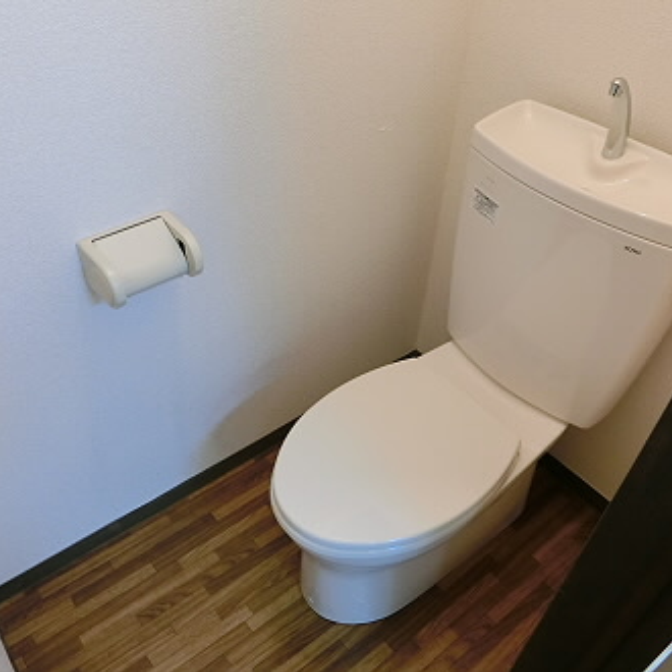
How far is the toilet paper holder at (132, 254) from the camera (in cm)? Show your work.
Edge pixels: (84, 279), (197, 241)
Real span ≈ 19.6 cm
Apparent span = √((197 − 84)² + (279 − 241)²) = 119 px
Focal length ≈ 650 px
Depth = focal length × real span ÷ apparent span = 650 × 19.6 ÷ 119 = 107.1 cm
